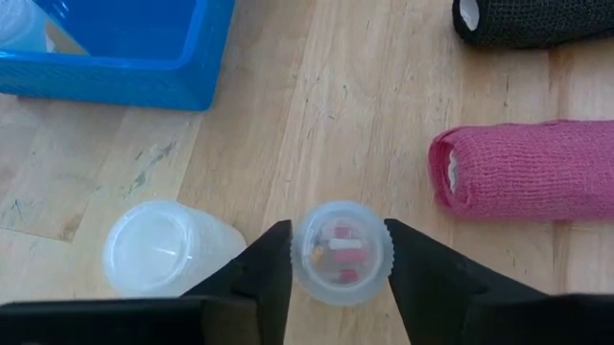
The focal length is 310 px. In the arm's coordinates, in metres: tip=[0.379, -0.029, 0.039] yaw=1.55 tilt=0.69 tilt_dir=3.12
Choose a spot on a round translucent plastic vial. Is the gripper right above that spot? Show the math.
Round translucent plastic vial: pixel (342, 251)
Where the gripper would land: (338, 229)
Gap right in the image ≈ 0.000 m
Gap up in the image ≈ -0.009 m
Image right, in the arm's axes = (cos(yaw), sin(yaw)) = (cos(1.55), sin(1.55)) = (0.021, 1.000)
Image up, in the arm's axes = (-sin(yaw), cos(yaw)) = (-1.000, 0.021)
Move = gap right * image right + gap up * image up = 0.000 * (0.021, 1.000) + (-0.009) * (-1.000, 0.021) = (0.009, 0.000) m
New position = tip + move = (0.379, -0.029) + (0.009, 0.000) = (0.388, -0.029) m
Length of the move = sqrt(0.009^2 + 0.000^2) = 0.009 m
Lined up (within 0.02 m)? 0.009 < 0.02, so yes
